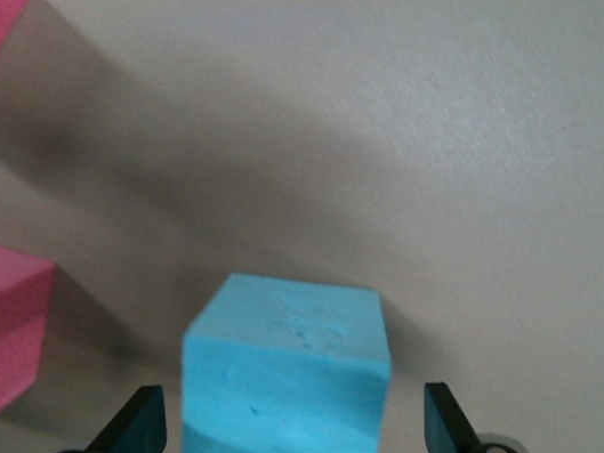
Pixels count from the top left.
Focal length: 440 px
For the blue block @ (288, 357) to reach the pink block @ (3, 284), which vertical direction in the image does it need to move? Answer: up
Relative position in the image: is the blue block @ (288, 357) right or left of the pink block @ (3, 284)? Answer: right
